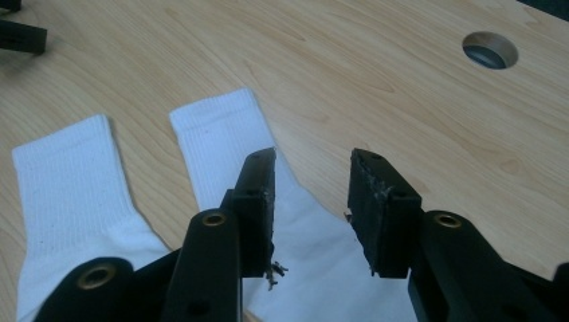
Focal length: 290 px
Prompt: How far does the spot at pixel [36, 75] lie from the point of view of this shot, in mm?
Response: 268 mm.

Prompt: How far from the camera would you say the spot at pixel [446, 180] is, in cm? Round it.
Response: That's 22 cm.

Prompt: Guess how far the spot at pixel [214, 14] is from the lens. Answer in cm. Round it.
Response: Looks like 30 cm.

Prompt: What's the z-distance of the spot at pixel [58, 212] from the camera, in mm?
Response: Around 205 mm.

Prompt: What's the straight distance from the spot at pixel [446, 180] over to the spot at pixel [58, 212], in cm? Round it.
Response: approx 28 cm

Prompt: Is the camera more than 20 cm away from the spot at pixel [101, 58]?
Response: yes

